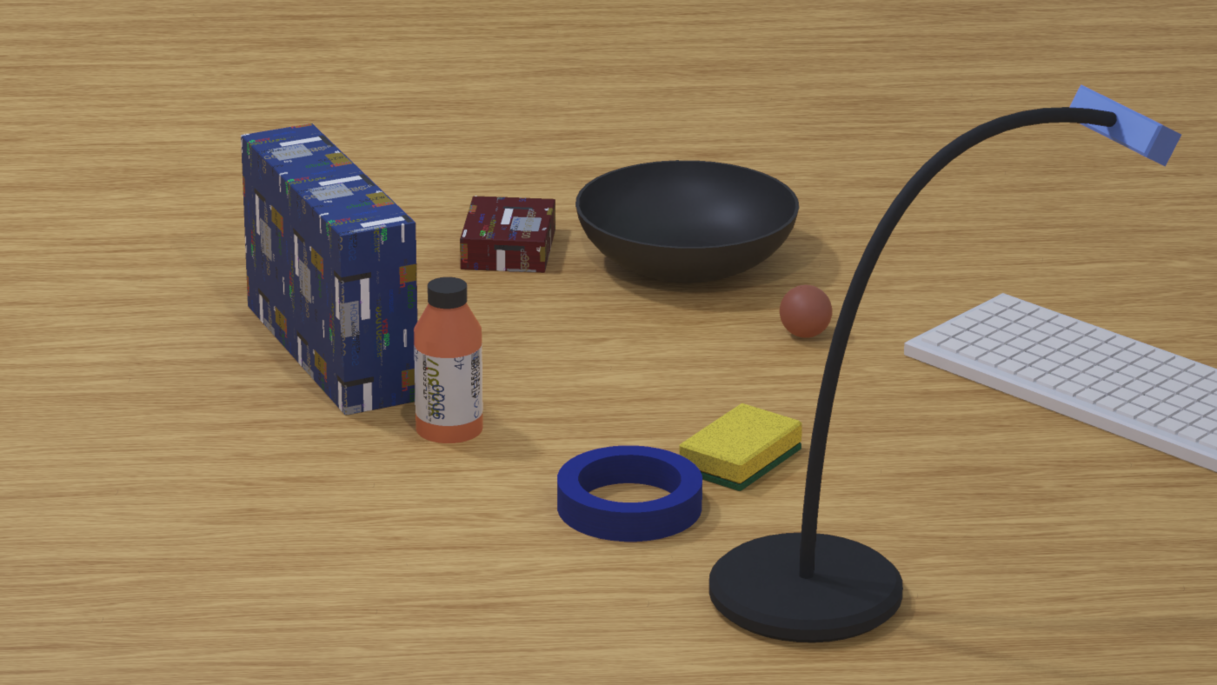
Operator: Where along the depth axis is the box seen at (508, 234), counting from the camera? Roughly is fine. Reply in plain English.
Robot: The depth is 3.1 meters.
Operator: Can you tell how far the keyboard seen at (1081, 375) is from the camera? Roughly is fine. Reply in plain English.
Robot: Close to 2.9 meters.
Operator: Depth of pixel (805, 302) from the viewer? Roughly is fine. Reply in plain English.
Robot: 2.9 meters from the camera.
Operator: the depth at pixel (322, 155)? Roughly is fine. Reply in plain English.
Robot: Looks like 2.9 meters.
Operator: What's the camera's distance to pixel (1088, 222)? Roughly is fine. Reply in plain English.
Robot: Pixel (1088, 222) sits about 3.2 meters away.
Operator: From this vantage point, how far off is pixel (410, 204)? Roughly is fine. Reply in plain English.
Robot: The depth is 3.2 meters.
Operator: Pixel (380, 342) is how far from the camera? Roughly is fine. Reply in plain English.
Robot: I'd estimate 2.8 meters.
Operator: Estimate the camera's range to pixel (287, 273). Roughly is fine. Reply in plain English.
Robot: That's 2.9 meters.
